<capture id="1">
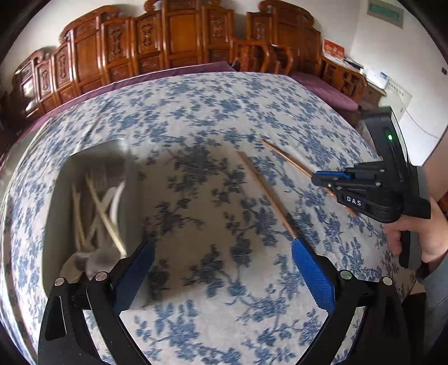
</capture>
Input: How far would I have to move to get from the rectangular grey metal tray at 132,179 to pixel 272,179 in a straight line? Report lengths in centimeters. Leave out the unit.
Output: 19
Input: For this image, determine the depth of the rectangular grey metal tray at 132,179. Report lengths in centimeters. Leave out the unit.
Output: 18
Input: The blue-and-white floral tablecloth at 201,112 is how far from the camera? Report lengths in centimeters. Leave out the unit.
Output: 34
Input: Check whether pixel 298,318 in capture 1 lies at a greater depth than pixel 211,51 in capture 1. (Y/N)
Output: N
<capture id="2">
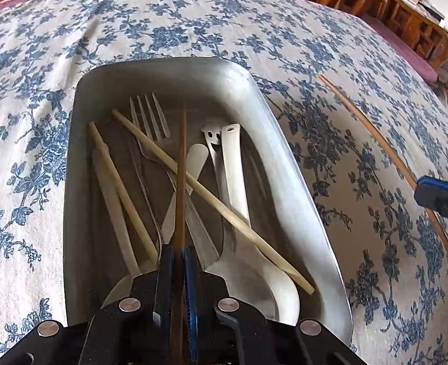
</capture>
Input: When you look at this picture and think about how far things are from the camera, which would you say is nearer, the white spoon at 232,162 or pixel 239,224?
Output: pixel 239,224
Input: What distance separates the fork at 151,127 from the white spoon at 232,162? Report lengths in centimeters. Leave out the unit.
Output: 7
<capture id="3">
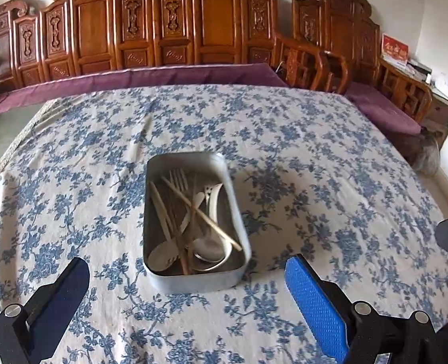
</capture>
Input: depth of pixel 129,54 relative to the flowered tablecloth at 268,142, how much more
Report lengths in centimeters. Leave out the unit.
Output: 63
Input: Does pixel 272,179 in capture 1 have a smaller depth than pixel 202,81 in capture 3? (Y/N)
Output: Y
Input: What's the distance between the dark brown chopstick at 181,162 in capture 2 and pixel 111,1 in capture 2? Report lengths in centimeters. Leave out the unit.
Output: 40
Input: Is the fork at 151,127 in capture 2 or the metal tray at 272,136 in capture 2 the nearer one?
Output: metal tray
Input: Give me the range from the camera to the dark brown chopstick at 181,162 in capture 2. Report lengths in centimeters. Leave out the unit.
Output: 16
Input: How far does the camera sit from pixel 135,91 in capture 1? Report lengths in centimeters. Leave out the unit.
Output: 42
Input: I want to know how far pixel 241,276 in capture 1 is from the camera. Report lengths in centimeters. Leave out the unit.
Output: 16
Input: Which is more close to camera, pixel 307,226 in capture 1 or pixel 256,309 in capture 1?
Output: pixel 256,309 in capture 1
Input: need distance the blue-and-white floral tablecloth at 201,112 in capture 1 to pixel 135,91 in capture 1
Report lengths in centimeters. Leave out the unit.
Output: 28
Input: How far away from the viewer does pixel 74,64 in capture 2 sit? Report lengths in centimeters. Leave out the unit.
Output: 24
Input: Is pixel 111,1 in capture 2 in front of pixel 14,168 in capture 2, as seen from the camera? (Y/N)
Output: N
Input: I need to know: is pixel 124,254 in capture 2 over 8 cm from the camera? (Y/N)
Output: Y
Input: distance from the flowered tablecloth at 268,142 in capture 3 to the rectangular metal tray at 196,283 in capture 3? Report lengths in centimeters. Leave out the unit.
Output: 36
